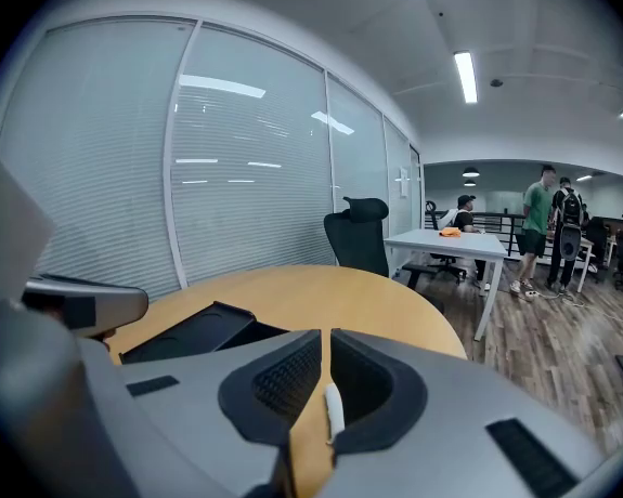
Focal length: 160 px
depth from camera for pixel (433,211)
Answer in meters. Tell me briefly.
1.96 metres.

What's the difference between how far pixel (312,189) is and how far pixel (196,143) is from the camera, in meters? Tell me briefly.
Something like 0.49 metres.

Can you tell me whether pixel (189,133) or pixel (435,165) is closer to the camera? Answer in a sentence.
Pixel (189,133) is closest.

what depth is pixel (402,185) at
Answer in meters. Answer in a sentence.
The depth is 2.24 metres.

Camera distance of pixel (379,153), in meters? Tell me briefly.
1.68 metres, roughly.

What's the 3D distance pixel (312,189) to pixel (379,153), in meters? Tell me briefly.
roughly 1.21 metres

